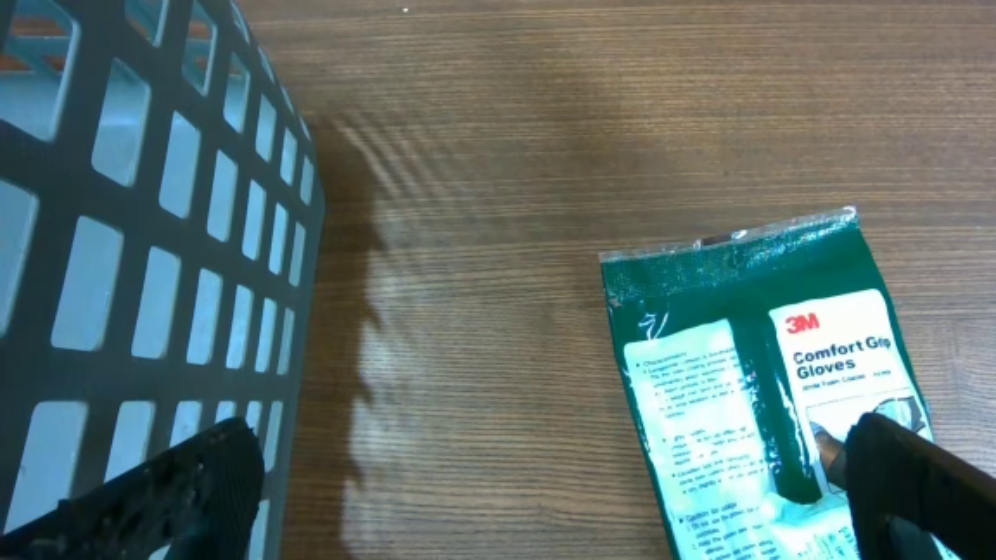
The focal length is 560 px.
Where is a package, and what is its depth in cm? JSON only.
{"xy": [763, 351], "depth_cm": 25.8}
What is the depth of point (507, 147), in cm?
30.3
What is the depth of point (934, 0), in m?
0.33
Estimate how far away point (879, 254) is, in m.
0.29
